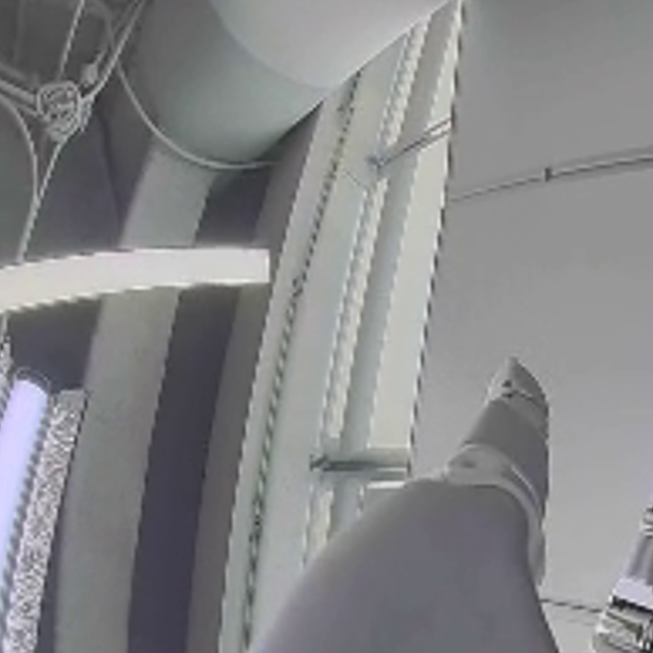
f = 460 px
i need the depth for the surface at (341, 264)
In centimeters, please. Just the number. 230
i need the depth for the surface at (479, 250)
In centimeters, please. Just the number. 122
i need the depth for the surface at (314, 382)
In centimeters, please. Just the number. 216
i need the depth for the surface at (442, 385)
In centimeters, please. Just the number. 120
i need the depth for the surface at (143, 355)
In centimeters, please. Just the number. 235
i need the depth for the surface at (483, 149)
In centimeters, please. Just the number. 132
